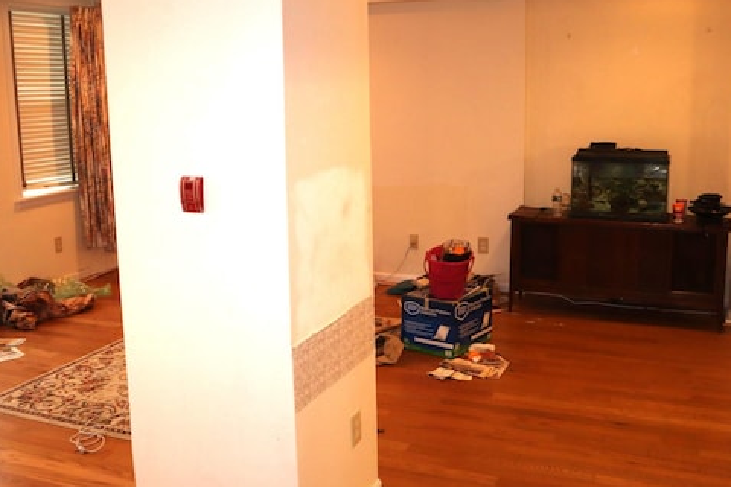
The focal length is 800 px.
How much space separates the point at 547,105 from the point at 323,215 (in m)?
3.59

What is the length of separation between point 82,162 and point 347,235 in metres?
4.17

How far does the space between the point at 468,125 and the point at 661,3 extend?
1.50m

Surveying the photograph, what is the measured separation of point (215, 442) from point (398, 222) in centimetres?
375

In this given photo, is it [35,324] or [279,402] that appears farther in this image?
[35,324]

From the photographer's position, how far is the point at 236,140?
2.35 metres

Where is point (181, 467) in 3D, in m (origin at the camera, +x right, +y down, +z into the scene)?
(-0.62, 0.75, 2.68)

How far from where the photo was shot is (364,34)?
2685mm

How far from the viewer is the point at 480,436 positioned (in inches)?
142

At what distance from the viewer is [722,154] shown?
5.36 meters

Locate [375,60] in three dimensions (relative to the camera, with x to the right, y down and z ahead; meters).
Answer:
(0.07, -1.39, 5.99)

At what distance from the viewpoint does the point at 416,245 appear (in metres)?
6.16

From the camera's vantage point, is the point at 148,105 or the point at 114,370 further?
the point at 114,370

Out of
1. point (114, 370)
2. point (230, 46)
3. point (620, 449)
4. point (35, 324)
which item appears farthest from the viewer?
point (35, 324)

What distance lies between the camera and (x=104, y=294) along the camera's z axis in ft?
19.4

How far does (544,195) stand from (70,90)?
372cm

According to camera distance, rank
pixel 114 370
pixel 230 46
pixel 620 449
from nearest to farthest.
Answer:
pixel 230 46, pixel 620 449, pixel 114 370

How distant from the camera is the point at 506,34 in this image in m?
5.63

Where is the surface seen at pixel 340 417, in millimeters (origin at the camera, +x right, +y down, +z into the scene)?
(-87, 594, 2740)

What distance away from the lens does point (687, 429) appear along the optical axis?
366 cm

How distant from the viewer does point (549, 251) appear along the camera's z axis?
18.1ft

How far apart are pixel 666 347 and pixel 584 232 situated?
91 centimetres

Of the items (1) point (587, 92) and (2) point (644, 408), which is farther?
(1) point (587, 92)
